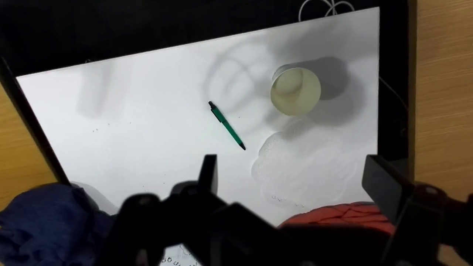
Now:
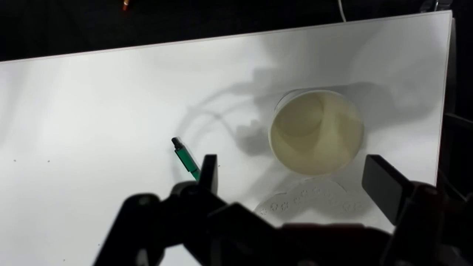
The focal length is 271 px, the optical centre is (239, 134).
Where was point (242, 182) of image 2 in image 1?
[254, 126]
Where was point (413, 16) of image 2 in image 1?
[355, 13]
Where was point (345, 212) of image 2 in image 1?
[321, 141]
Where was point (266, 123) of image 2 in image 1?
[268, 87]
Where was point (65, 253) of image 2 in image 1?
[143, 181]
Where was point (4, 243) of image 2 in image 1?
[104, 177]
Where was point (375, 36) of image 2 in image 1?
[332, 27]
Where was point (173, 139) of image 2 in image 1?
[209, 102]
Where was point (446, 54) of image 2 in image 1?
[378, 35]
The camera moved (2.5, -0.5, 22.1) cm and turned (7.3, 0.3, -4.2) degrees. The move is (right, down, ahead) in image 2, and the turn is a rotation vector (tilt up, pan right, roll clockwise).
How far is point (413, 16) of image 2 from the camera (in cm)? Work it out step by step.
Same point in image 1: (355, 13)
Lens distortion: small
With the camera's turn undone = (355, 13) rotated by (-7.3, -0.3, 4.2) degrees = (355, 61)
Parallax in x = 355 - 413 = -58 px
Pixels from centre = 355 - 239 = 116 px
Depth = (focal length · move right - pixels from centre · move ahead) / parallax = (271 · 2.5 - 116 · 22.1) / (-58) = (677.5 - 2563.6) / (-58) = -1886.1 / (-58) = 32.5 cm
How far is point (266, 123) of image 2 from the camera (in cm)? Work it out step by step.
Same point in image 1: (268, 87)
Lens distortion: small
With the camera's turn undone = (268, 87) rotated by (-7.3, -0.3, 4.2) degrees = (268, 124)
Parallax in x = 268 - 266 = 2 px, too small to triangulate
Depth ≈ 36.7 cm
